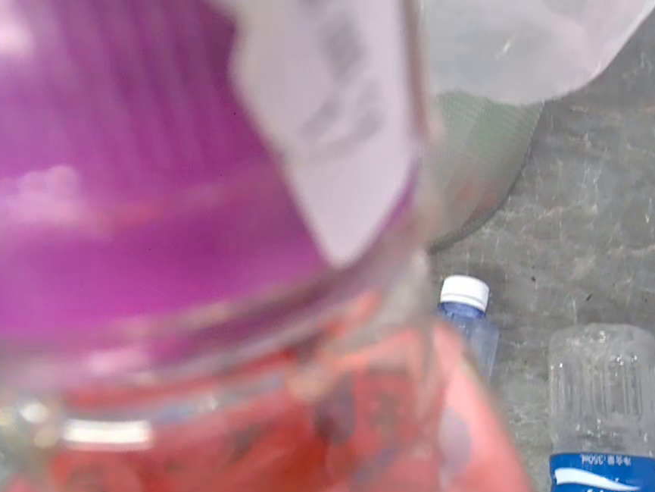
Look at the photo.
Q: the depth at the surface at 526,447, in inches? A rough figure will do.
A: 13 in
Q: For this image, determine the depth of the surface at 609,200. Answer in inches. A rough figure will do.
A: 15 in
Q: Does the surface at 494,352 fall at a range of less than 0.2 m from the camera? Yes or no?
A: no
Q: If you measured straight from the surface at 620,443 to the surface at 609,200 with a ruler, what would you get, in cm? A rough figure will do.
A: 19 cm
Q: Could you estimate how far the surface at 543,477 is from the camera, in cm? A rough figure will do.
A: 32 cm
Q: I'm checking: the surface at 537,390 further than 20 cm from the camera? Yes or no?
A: yes
